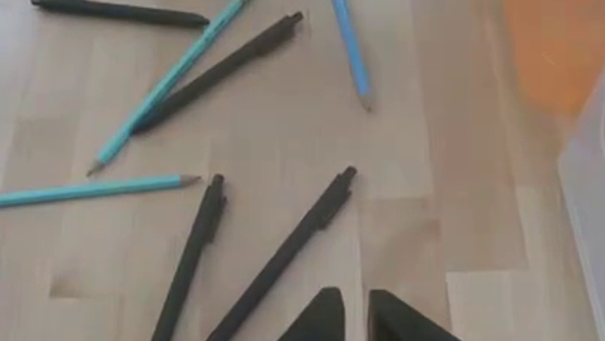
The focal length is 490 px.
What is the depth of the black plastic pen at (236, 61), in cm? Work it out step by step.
Physical size ≈ 14.6 cm
Opposite edges: (133, 130), (303, 17)
Apparent size = √((303 - 133)² + (130 - 17)²) = 204 px
Distance = focal length × physical size / apparent size = 490 × 14.6 / 204 = 35.1 cm
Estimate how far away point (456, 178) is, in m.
0.30
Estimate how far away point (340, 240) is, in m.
0.29
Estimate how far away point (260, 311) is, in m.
0.28
